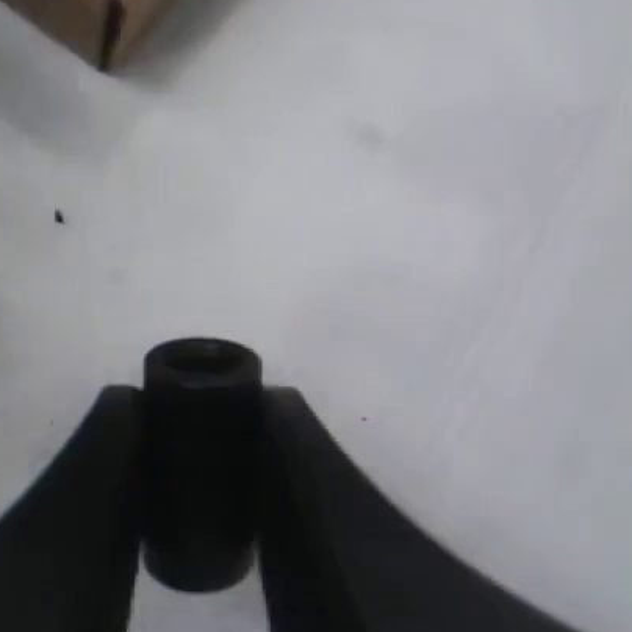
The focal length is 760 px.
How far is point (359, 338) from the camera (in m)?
0.216
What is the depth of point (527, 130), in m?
0.244
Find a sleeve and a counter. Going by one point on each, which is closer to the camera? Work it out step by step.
Sleeve: at (201, 471), depth ≈ 10.5 cm
Counter: at (454, 204), depth ≈ 23.3 cm
Compare the depths: 10.5 < 23.3
Answer: sleeve
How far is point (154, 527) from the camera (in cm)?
10.8
